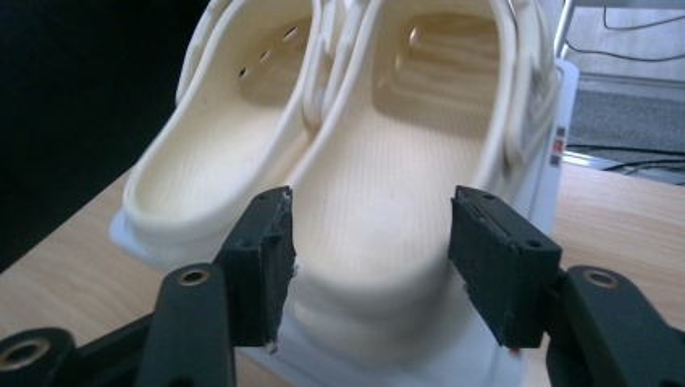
- In terms of distance from the camera, does the spot at pixel (52, 194) exceed the spot at pixel (634, 45)?
1. Yes 2. No
- 2
- Tell which is farther away: the spot at pixel (65, 20) or the spot at pixel (259, 287).
1. the spot at pixel (259, 287) 2. the spot at pixel (65, 20)
- 2
- Estimate depth: the spot at pixel (136, 294).
1. 0.141 metres 2. 0.084 metres 3. 0.393 metres 4. 0.235 metres
- 3
